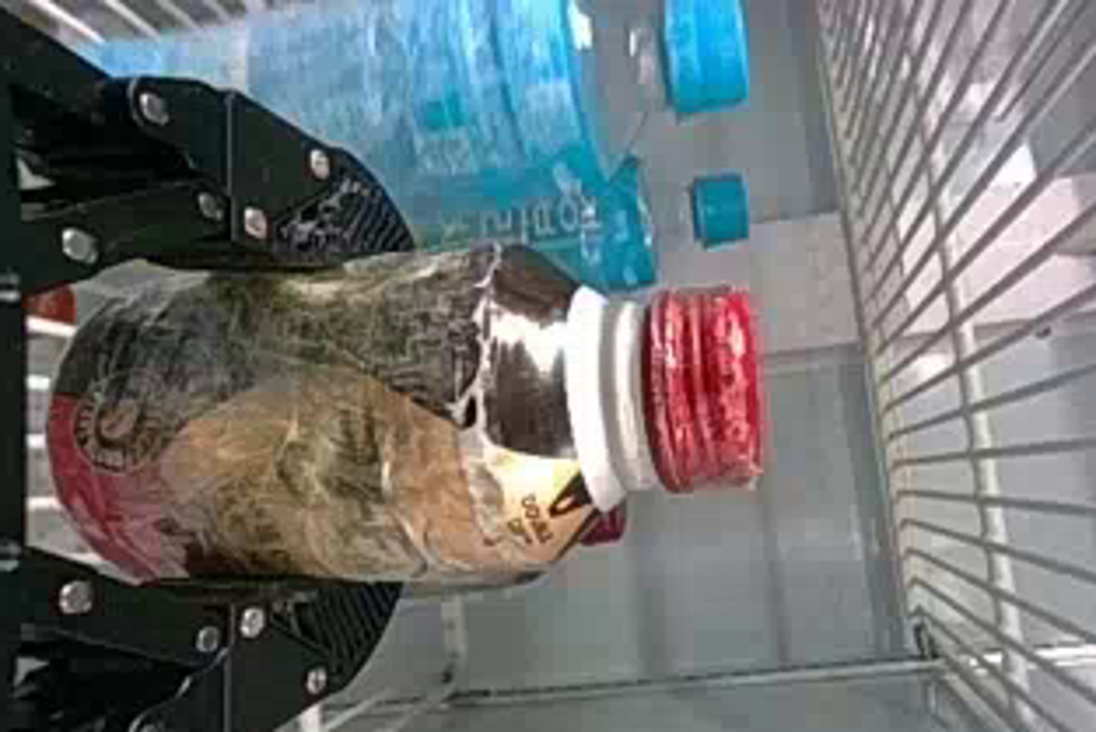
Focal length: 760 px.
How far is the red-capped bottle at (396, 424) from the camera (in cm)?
14.1
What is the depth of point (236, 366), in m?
0.14
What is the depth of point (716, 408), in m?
0.13
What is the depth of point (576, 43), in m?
0.20
